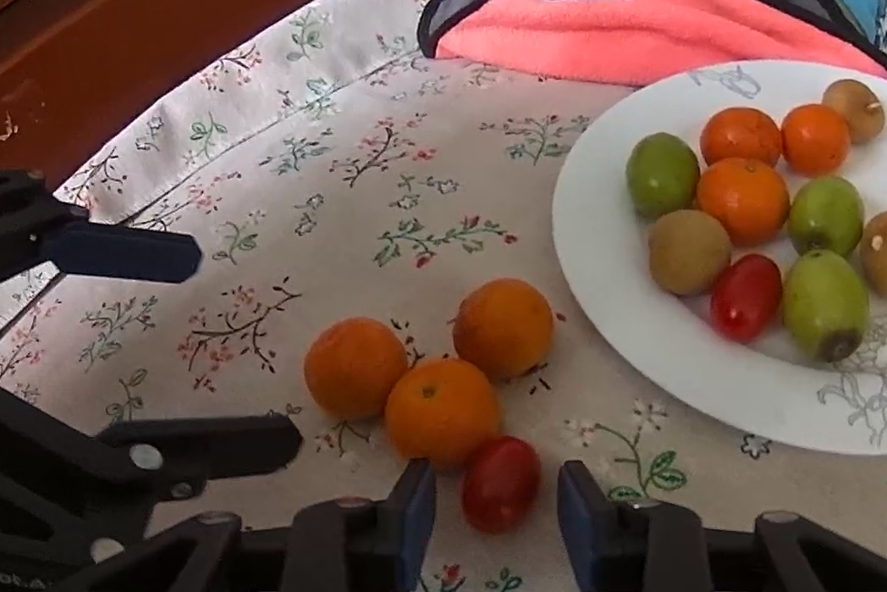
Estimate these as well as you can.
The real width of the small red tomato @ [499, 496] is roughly 20 millimetres.
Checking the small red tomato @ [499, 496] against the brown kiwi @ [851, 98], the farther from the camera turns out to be the brown kiwi.
